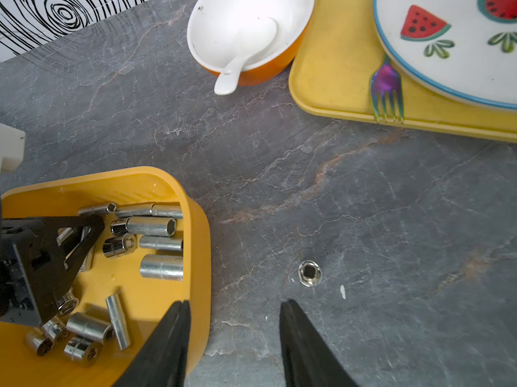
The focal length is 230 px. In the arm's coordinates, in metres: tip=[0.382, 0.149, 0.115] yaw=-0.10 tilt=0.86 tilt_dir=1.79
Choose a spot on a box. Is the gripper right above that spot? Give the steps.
Box: at (198, 260)
Going straight down, the gripper lands at: (277, 290)
Gap right in the image ≈ -0.047 m
Gap up in the image ≈ 0.020 m
Image right, in the arm's axes = (cos(yaw), sin(yaw)) = (cos(-0.10), sin(-0.10)) = (0.995, -0.100)
Image up, in the arm's axes = (-sin(yaw), cos(yaw)) = (0.100, 0.995)
Move = gap right × image right + gap up × image up = -0.047 × (0.995, -0.100) + 0.020 × (0.100, 0.995) = (-0.045, 0.025) m
Goal = tip + move = (0.382, 0.149) + (-0.045, 0.025) = (0.337, 0.174) m
Length of the move = √((-0.045)² + 0.025²) = 0.051 m
Lined up (within 0.02 m)? 0.051 ≥ 0.02, so no
